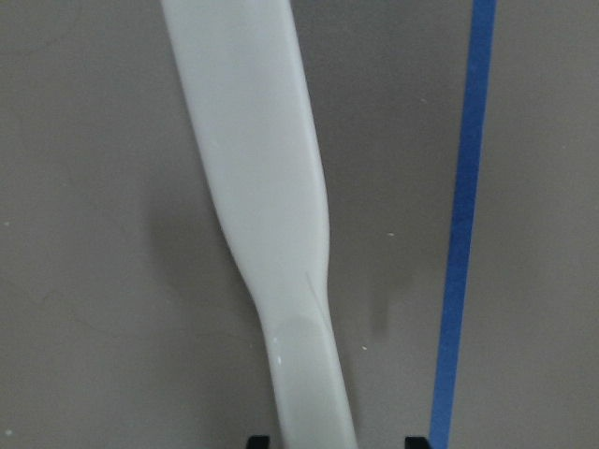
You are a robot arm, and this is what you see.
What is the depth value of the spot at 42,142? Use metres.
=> 0.189 m
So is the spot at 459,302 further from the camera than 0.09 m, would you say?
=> yes
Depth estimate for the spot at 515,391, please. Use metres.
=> 0.213 m
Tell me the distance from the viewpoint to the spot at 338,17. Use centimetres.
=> 18.4 cm
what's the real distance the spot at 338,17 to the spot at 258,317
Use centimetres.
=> 13.8 cm
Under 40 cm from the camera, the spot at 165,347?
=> yes
